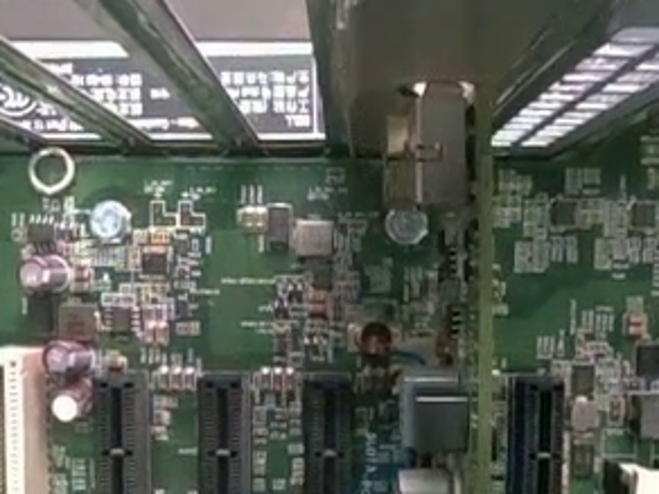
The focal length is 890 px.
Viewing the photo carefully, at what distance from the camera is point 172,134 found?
0.520ft

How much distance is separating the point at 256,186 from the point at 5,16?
90mm

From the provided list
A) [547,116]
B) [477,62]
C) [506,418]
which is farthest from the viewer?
[506,418]

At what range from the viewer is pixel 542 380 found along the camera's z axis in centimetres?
17.0

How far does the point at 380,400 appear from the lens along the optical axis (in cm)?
17.5

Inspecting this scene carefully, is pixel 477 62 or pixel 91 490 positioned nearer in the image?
pixel 477 62

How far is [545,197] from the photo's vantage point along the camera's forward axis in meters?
0.176

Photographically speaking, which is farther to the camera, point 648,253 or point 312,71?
point 648,253

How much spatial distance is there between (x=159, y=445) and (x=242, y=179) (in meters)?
0.055

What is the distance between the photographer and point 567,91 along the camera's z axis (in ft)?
0.376

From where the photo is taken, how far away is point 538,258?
17.6cm

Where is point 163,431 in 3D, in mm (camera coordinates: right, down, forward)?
(-33, 37, 175)

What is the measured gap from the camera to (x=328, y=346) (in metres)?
0.176

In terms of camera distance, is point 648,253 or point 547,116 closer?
point 547,116

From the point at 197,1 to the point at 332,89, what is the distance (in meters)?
0.040

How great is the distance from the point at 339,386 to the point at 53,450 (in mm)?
59

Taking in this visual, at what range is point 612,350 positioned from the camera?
0.573 feet

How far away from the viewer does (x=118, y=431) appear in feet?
0.566

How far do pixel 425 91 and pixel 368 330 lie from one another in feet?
0.220

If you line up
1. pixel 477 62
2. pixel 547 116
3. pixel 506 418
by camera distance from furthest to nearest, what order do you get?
pixel 506 418, pixel 547 116, pixel 477 62

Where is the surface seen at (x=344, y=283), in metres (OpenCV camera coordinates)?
(0.003, 0.007, 0.176)

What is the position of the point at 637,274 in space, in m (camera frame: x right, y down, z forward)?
(0.061, 0.006, 0.175)

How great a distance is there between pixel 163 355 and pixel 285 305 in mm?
26
